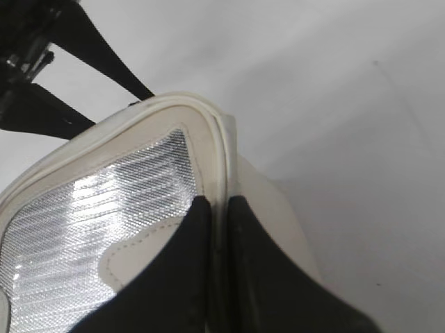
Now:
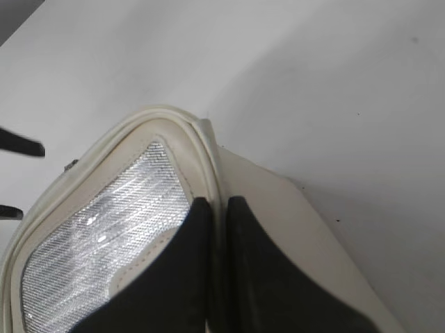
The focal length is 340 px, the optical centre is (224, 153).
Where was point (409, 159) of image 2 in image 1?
[363, 175]
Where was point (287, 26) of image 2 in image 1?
[271, 35]
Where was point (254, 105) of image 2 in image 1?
[229, 103]
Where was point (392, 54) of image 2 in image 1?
[362, 77]
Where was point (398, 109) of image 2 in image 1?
[360, 127]
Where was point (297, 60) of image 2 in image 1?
[276, 68]
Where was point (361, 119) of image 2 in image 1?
[326, 132]
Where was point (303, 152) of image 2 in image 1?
[269, 155]
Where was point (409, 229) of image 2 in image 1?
[353, 238]
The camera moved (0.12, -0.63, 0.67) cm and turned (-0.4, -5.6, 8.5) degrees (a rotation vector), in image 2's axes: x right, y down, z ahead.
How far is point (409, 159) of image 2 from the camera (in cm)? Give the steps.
Same point in image 1: (363, 175)
Lens distortion: small
Without the rotation = (363, 175) rotated by (0.4, 5.6, -8.5) degrees = (405, 149)
Disparity in y = 149 − 159 = -10 px
Pixels from centre = 149 − 153 = -4 px
Depth = (focal length × move down − pixels from centre × move ahead) ÷ disparity = (340 × (-0.63) − (-4) × 0.67) ÷ (-10) = (-214.2 − (-2.68)) ÷ (-10) = -211.52 ÷ (-10) = 21.2 cm
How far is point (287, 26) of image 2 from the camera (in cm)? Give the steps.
Same point in image 1: (271, 35)
Lens distortion: small
Without the rotation = (271, 35) rotated by (0.4, 5.6, -8.5) degrees = (287, 22)
Disparity in y = 22 − 26 = -4 px, too small to triangulate
Depth by eye ≈ 28.7 cm
